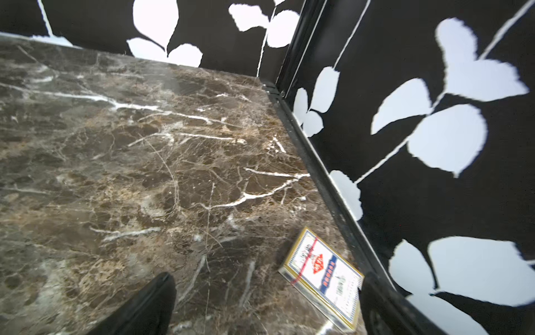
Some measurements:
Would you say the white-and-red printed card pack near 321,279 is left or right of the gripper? right
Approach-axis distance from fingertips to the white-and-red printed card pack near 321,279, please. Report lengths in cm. about 7.1 centimeters
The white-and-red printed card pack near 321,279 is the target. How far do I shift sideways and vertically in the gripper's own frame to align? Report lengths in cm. right 6.0 centimeters; down 9.9 centimeters
